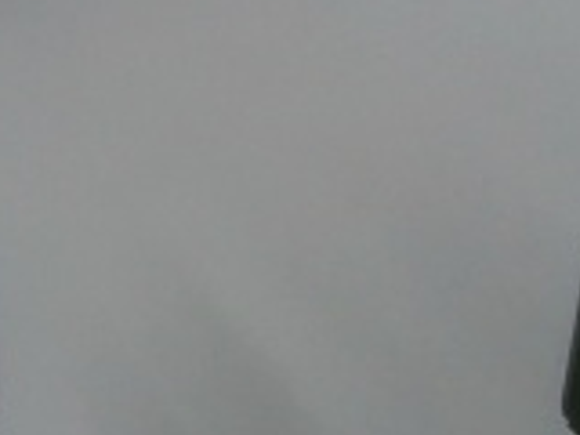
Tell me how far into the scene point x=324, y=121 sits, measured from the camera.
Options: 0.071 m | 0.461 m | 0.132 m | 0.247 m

0.247 m

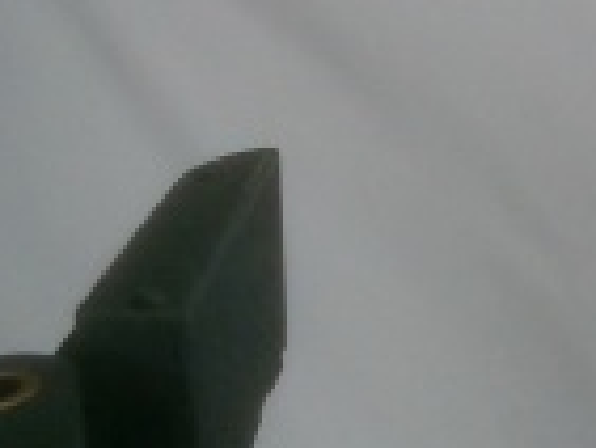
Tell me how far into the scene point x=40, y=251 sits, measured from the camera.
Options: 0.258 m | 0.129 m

0.258 m

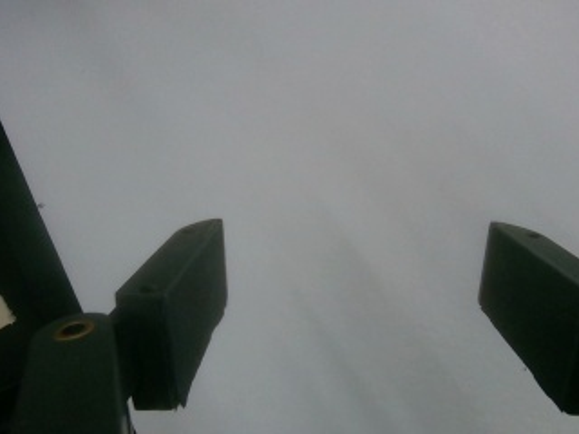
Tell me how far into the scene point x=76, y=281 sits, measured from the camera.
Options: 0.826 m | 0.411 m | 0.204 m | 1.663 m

0.204 m

